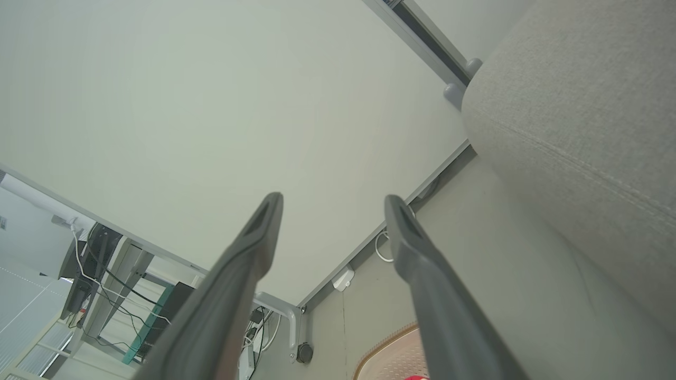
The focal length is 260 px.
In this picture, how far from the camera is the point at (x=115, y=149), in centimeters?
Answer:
71 cm
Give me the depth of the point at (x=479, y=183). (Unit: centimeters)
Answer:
73 cm
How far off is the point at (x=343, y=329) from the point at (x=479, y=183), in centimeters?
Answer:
64 cm
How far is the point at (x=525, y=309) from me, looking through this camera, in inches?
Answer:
19 in
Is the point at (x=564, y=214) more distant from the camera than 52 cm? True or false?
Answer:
False
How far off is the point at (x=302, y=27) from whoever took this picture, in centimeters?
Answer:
60 cm
